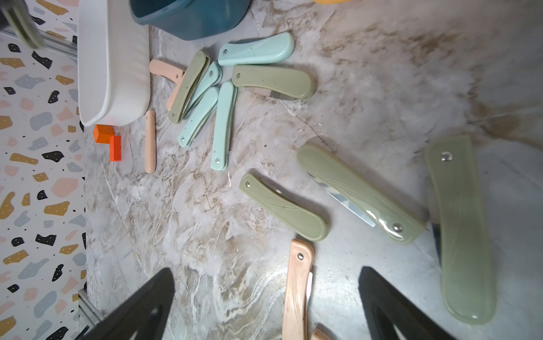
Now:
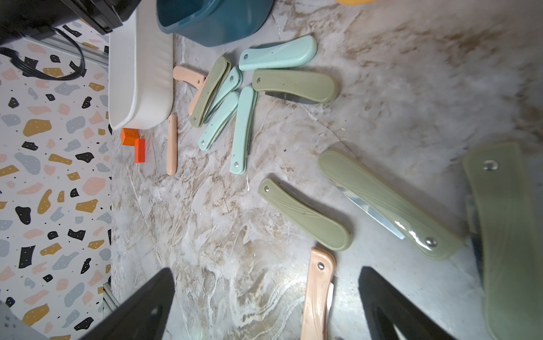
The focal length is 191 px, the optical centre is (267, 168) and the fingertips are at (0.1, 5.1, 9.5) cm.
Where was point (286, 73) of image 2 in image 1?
[265, 69]
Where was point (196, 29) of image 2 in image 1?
[173, 21]
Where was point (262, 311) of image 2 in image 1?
[245, 304]
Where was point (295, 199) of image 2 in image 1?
[275, 194]
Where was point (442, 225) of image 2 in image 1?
[407, 212]
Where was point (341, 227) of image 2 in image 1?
[318, 218]
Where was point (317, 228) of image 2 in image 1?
[297, 220]
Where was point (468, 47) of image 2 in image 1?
[429, 48]
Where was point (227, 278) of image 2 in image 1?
[210, 275]
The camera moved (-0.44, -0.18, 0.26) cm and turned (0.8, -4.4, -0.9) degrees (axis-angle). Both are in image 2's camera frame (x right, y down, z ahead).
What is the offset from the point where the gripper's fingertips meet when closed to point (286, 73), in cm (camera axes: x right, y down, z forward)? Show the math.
Match in image 1: (265, 69)
Lens distortion: small
Corrected for the turn = (265, 69) rotated by (-0.8, 4.4, 0.9) degrees = (281, 72)
Shift in x = 281 - 286 = -5 px, too small to triangulate
Estimated depth ~ 18.2 cm
Right of the camera ~ 1.9 cm
Down from the camera ~ -8.5 cm
From the fingertips = (right, down, depth) - fingertips = (1.9, -8.5, 18.2) - (0.1, 5.1, 9.5) = (1.8, -13.6, 8.7) cm
Between the fingers? no
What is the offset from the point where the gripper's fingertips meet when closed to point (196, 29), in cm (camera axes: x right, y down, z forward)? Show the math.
Match in image 1: (173, 21)
Lens distortion: small
Corrected for the turn = (173, 21) rotated by (-0.8, 4.4, 0.9) degrees = (194, 29)
Shift in x = 194 - 196 = -2 px, too small to triangulate
Estimated depth ~ 20.7 cm
Right of the camera ~ -7.6 cm
Down from the camera ~ -14.1 cm
From the fingertips = (right, down, depth) - fingertips = (-7.6, -14.1, 20.7) - (0.1, 5.1, 9.5) = (-7.7, -19.2, 11.2) cm
Between the fingers? no
